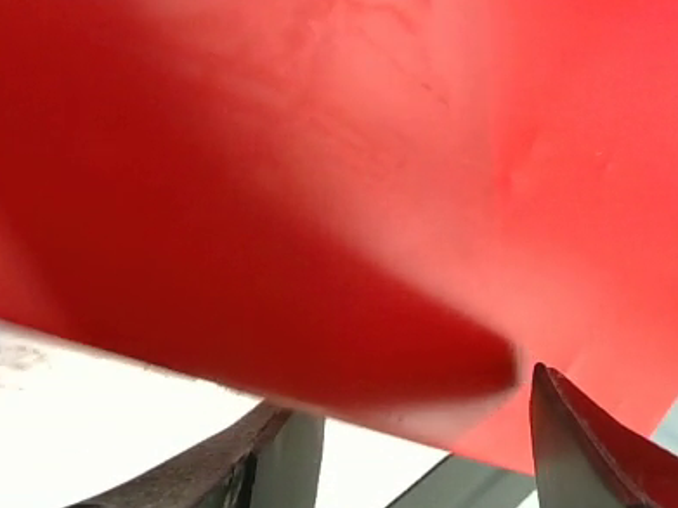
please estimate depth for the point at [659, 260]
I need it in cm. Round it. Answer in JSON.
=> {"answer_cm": 17}
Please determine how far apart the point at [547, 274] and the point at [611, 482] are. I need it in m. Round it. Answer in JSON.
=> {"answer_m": 0.07}
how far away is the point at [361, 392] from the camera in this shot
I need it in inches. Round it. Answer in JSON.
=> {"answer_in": 5}
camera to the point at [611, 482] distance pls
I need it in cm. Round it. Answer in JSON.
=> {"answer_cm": 8}
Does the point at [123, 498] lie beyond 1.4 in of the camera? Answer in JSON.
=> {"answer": true}
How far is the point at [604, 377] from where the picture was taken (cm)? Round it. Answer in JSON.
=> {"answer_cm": 18}
